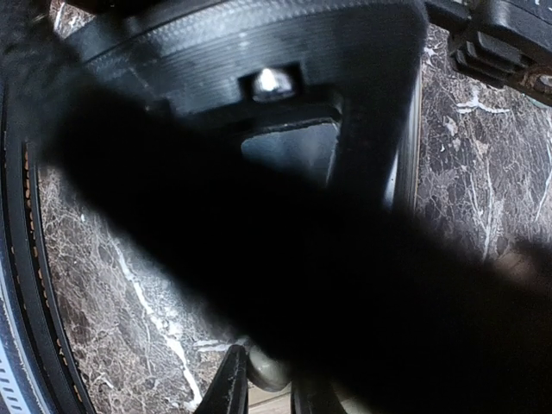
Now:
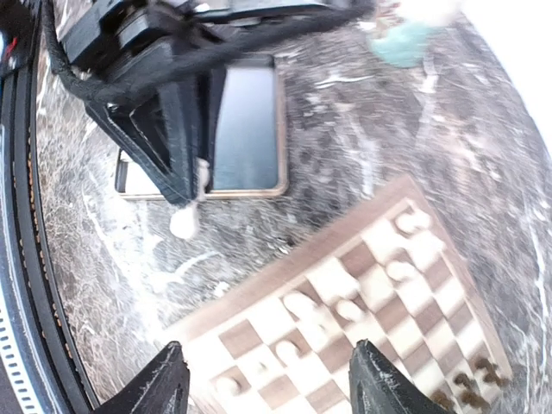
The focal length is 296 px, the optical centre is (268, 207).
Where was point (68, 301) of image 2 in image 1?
[78, 345]
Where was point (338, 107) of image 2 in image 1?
[477, 146]
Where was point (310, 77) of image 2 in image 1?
[451, 92]
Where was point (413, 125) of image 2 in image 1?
[539, 187]
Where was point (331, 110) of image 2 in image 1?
[470, 150]
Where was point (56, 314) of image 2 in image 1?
[61, 352]
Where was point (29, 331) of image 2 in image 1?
[28, 364]
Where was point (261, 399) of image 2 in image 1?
out of view
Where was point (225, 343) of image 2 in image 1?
out of view
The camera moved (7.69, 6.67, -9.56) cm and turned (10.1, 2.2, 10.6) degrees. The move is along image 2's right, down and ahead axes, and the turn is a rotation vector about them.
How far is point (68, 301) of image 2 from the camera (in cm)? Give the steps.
In image 1: (78, 345)
Lens distortion: too large to triangulate
Depth by eye ≈ 24.9 cm
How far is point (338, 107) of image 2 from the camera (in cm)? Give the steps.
In image 1: (477, 146)
Lens distortion: too large to triangulate
Depth by eye ≈ 30.8 cm
